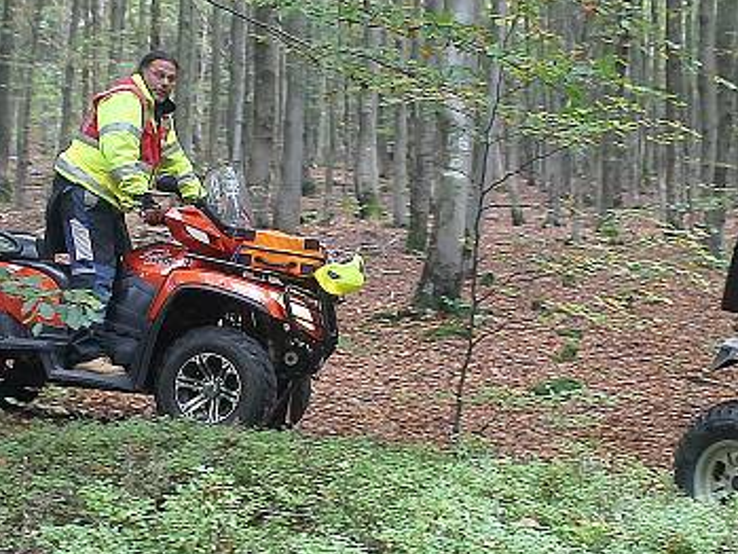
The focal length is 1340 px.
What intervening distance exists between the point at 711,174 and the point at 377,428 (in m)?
12.9

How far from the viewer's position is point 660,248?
14.4 meters

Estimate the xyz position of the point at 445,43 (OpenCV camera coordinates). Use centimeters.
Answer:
(41, -125, 713)

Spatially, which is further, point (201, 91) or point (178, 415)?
point (201, 91)

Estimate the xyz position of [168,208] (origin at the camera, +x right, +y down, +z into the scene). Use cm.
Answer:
(-127, -44, 869)

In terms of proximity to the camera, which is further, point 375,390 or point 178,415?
point 375,390

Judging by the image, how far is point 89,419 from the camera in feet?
29.1

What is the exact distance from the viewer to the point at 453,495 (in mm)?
5541

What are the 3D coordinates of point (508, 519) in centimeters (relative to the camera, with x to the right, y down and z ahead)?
(57, 99, 543)

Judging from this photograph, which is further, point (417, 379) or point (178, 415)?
point (417, 379)

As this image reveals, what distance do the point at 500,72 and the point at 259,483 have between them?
3.05 metres

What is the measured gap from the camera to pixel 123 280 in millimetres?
8664

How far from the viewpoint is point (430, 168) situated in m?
19.0

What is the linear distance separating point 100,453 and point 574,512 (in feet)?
8.28

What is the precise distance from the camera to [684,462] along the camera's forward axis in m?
6.96

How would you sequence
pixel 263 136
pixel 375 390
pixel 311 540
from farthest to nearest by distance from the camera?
pixel 263 136 → pixel 375 390 → pixel 311 540

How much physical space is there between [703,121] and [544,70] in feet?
50.1

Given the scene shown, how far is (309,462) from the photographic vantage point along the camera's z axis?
21.3 ft

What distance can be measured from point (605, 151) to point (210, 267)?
39.6 ft

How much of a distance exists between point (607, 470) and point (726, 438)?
0.67 m

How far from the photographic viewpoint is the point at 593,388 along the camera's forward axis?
1093 cm

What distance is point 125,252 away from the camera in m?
8.70

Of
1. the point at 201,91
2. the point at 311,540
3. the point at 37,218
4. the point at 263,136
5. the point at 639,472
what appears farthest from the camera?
the point at 201,91
